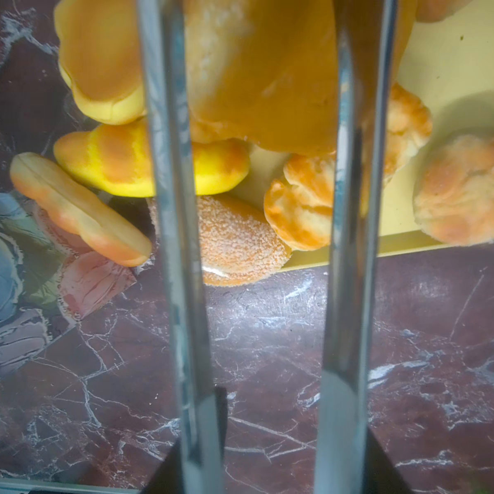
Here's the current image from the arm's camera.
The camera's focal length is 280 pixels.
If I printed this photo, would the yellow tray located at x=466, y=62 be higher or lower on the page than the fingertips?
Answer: higher
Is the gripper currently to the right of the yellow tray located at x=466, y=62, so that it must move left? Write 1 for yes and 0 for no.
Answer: 0
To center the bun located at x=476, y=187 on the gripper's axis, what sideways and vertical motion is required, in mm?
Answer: right: 115 millimeters; up: 43 millimeters
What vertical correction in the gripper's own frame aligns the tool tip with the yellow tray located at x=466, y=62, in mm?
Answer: up: 104 millimeters
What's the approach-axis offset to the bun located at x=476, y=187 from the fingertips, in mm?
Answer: approximately 94 millimeters
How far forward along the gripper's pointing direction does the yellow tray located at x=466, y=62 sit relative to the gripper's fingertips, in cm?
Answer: approximately 13.7 centimeters
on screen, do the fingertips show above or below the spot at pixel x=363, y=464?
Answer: above
